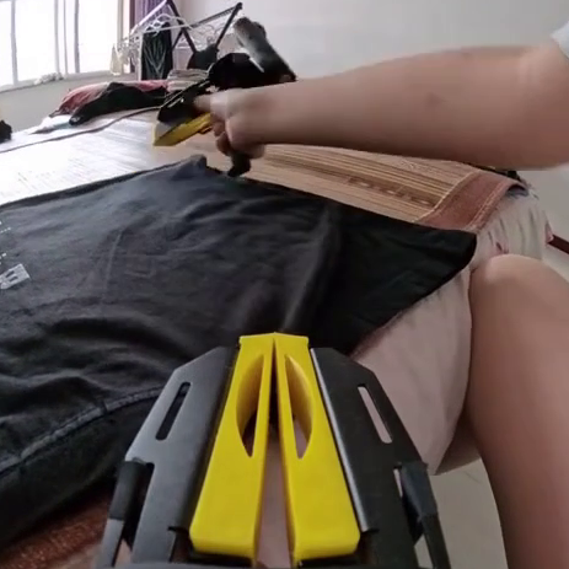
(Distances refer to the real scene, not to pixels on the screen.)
### Next, the distance between point (19, 341) and point (35, 164).
78.2 centimetres

### Is it point (332, 173) or point (112, 137) that's farther from the camera?
point (112, 137)

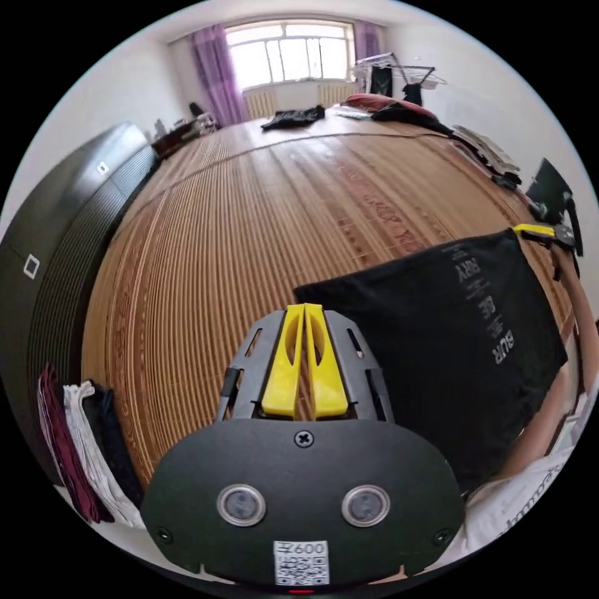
### Next, the distance between point (229, 383) and point (376, 447).
6.2 centimetres

### Is it point (376, 447) or point (229, 383) that's farther from the camera?
point (229, 383)

